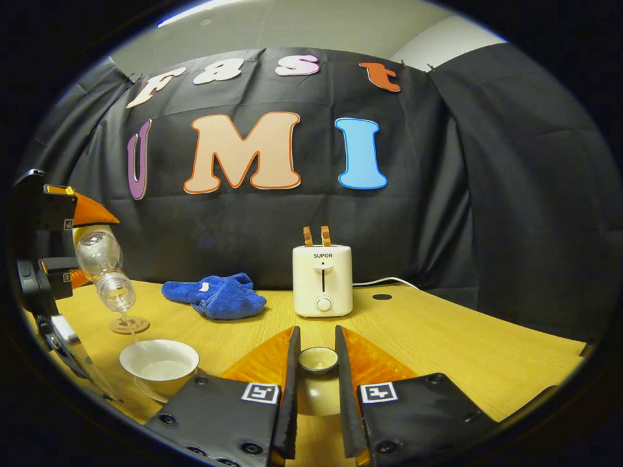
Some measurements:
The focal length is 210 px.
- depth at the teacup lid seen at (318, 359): 10.3 cm
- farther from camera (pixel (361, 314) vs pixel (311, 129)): Pixel (311, 129)
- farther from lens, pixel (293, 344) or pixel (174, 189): Pixel (174, 189)
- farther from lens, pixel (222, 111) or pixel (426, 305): Pixel (222, 111)
